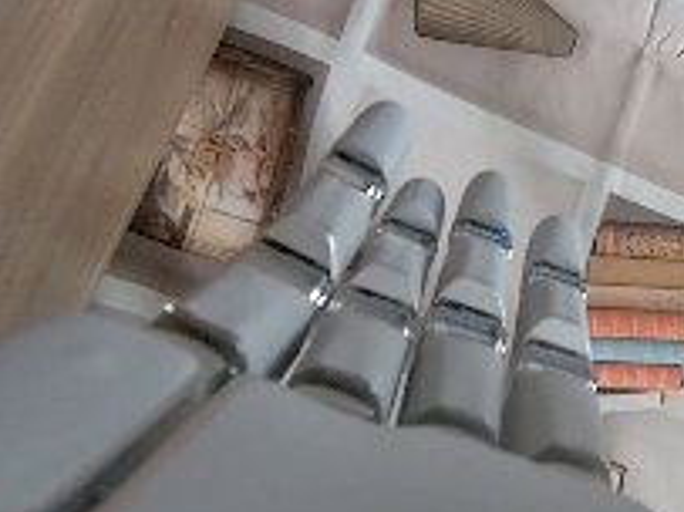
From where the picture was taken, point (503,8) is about 54 centimeters away.
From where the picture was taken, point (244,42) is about 55 centimeters away.
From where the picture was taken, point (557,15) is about 54 centimeters away.
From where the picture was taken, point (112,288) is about 55 centimeters away.
